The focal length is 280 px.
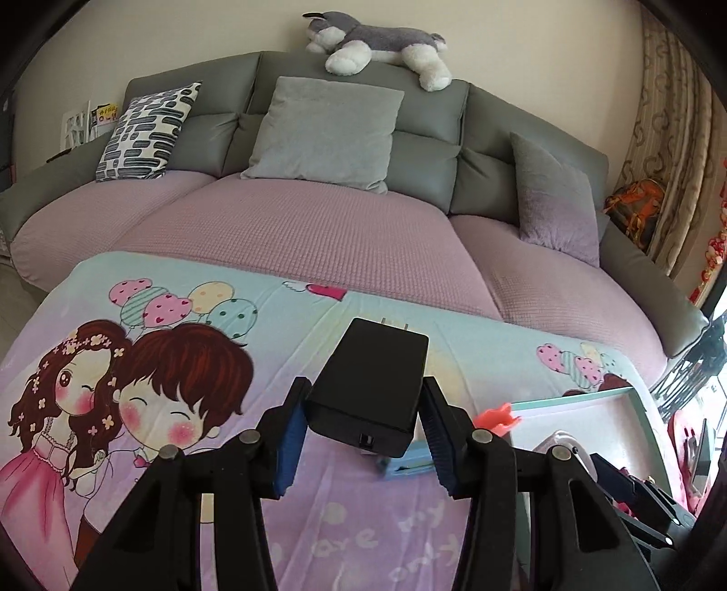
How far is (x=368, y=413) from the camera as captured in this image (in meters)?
0.095

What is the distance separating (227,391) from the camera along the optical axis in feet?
0.714

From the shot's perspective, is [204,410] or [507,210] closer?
[204,410]

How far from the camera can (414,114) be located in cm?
73.8

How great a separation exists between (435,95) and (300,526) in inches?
43.07

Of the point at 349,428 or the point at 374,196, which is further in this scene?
the point at 374,196

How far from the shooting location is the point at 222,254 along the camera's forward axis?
0.387 metres

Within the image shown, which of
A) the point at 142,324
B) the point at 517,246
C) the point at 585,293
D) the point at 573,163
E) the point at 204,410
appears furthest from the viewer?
the point at 573,163

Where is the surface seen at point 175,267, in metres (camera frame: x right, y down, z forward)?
(-0.267, -0.066, 0.329)

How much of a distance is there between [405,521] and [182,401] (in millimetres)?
209

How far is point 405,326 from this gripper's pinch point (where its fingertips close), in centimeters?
20.3

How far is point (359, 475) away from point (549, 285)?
551 mm

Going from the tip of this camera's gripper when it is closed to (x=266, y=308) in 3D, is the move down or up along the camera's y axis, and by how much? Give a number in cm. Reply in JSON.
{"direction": "up", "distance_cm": 4.0}

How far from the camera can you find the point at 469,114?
773mm

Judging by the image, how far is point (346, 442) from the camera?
4.25 inches

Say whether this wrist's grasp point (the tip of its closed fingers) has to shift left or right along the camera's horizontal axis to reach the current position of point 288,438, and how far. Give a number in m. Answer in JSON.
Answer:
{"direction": "left", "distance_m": 0.022}

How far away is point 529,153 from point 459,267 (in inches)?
23.59

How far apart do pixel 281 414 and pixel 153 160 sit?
990mm

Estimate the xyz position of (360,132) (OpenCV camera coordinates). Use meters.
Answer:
(-0.005, -0.491, 0.648)

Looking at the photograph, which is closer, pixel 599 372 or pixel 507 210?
pixel 599 372

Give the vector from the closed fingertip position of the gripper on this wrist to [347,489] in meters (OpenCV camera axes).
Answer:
(-0.011, 0.099, 0.051)

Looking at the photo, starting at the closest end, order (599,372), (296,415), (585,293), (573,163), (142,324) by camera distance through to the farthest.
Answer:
(296,415)
(142,324)
(599,372)
(585,293)
(573,163)

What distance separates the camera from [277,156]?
62.8cm

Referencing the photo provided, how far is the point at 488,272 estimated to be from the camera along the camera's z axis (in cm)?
56.0

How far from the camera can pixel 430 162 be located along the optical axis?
781 millimetres

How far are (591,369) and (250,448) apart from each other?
0.471 metres

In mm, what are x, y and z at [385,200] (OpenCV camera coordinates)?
(59, -286, 669)
